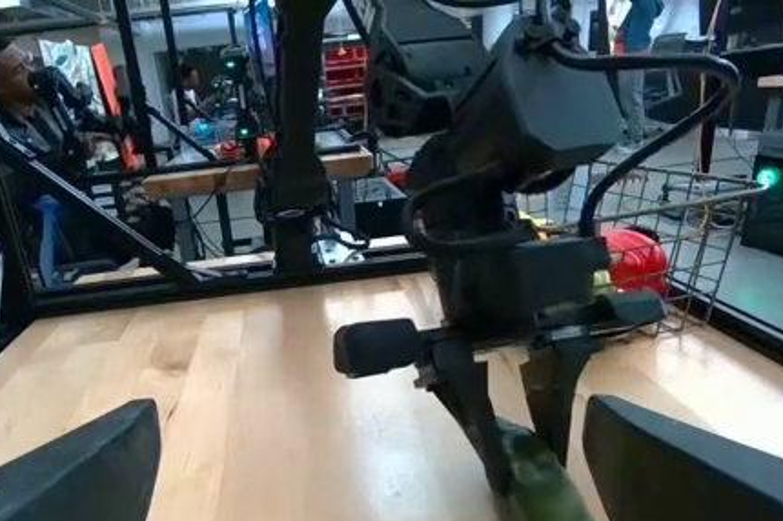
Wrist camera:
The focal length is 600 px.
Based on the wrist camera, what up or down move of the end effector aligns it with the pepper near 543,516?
down: 13.3 cm
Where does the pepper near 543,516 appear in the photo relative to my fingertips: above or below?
below
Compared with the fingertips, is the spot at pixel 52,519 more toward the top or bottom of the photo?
bottom
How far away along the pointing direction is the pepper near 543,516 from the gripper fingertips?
14.5 cm
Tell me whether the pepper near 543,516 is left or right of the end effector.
right
